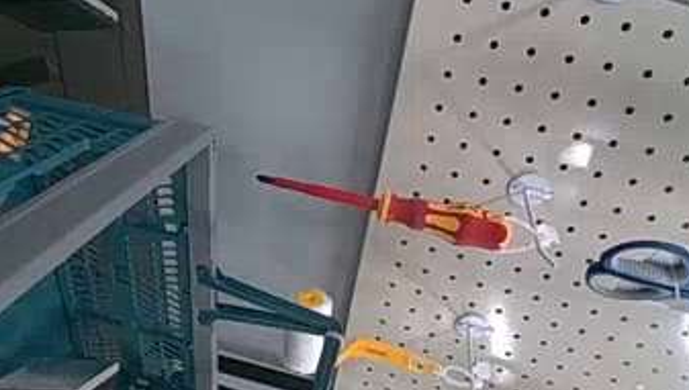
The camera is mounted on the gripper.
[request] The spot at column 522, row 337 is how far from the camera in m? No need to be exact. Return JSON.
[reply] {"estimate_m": 0.49}
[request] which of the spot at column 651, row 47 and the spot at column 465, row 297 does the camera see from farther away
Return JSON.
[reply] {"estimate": "spot at column 465, row 297"}
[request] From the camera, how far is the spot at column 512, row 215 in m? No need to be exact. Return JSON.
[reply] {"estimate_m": 0.42}
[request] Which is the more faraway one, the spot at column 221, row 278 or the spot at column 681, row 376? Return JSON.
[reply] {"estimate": "spot at column 681, row 376"}
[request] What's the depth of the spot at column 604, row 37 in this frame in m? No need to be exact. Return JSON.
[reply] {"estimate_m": 0.33}
